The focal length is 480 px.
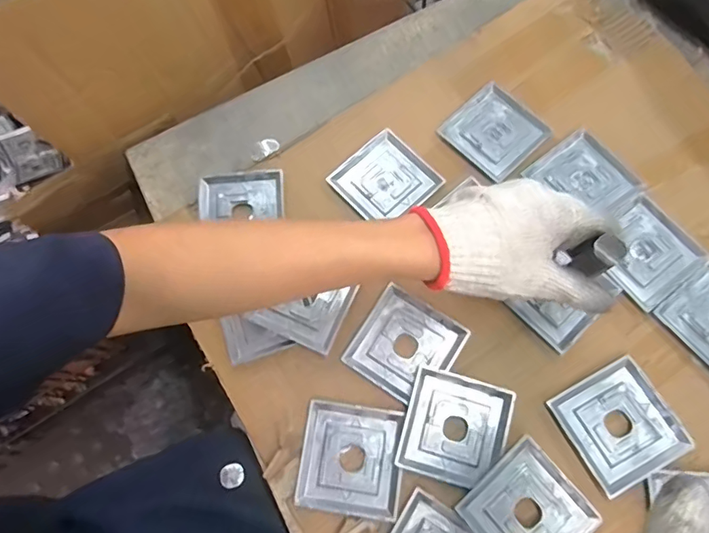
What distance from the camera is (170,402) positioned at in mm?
1151

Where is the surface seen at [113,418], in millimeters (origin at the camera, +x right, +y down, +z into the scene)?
(-562, 353, 1125)

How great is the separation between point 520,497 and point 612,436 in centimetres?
9.8

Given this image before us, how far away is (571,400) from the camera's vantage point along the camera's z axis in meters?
0.439

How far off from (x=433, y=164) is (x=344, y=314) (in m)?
0.189

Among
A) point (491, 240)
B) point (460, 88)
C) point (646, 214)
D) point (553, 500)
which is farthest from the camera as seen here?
point (460, 88)

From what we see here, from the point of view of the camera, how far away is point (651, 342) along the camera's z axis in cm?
45.4

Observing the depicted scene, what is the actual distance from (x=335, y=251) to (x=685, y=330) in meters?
0.349

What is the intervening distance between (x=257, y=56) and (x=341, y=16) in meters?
0.142

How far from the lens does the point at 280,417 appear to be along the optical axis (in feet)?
1.470

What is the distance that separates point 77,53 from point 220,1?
7.25 inches

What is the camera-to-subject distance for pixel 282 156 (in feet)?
1.746

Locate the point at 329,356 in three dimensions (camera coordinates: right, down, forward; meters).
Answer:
(-0.024, 0.085, 0.458)

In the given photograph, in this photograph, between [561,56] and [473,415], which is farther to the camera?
[561,56]

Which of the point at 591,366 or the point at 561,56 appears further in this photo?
the point at 561,56

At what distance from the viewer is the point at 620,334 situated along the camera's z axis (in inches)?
17.91

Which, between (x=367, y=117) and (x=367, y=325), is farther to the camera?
(x=367, y=117)

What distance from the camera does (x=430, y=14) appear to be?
57.4cm

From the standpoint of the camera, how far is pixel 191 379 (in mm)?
1165

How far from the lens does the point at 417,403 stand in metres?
0.436

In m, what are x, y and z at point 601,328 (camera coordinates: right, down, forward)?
(0.233, 0.059, 0.456)

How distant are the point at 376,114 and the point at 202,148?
7.83 inches

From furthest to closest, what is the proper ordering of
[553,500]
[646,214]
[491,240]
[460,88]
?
[460,88] > [646,214] > [553,500] > [491,240]
